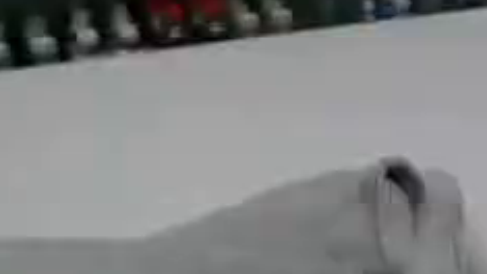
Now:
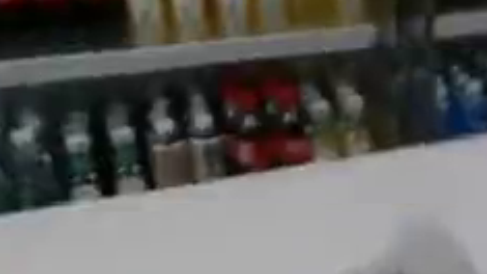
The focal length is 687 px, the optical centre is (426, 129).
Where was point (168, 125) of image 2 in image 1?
[91, 35]
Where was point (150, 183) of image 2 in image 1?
hidden
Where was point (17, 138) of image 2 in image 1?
out of view
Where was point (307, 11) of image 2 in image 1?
out of view
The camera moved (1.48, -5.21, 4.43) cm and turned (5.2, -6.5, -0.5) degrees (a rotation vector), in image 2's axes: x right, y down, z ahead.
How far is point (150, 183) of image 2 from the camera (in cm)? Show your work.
Match in image 1: hidden, so can't triangulate
Depth ≈ 127.0 cm
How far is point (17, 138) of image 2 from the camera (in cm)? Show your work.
Match in image 1: out of view, so can't triangulate
Depth ≈ 114.6 cm
